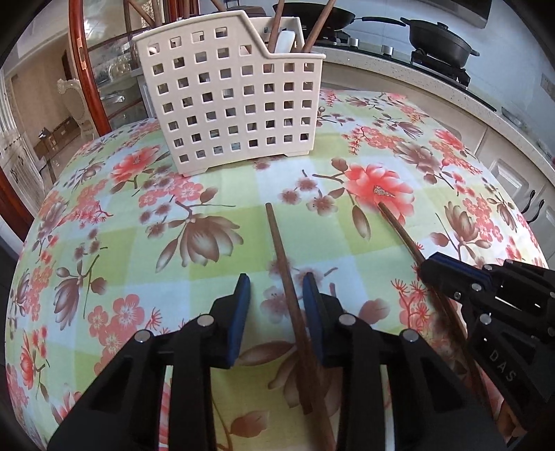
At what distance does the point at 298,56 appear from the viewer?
128 millimetres

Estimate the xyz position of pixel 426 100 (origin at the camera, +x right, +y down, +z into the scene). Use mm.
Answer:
(364, -311, 357)

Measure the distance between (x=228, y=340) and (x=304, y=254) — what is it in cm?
8.9

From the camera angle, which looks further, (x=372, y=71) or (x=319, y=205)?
(x=372, y=71)

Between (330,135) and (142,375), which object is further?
(330,135)

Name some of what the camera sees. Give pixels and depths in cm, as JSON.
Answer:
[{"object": "stone counter", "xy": [399, 74], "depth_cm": 34.1}]

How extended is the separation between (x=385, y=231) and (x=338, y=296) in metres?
0.069

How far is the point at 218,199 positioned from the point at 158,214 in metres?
0.058

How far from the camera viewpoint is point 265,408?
0.086m

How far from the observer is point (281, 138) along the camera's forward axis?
0.194 meters

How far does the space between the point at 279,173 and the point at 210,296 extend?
0.129m

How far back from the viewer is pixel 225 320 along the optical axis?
0.260 feet

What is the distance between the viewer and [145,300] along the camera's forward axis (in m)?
0.124

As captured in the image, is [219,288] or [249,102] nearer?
[219,288]

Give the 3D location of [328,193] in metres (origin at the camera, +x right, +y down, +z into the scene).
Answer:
(0.045, -0.030, 0.182)

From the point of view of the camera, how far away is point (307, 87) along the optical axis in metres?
0.159

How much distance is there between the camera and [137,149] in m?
0.255

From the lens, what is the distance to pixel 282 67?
13.6 cm
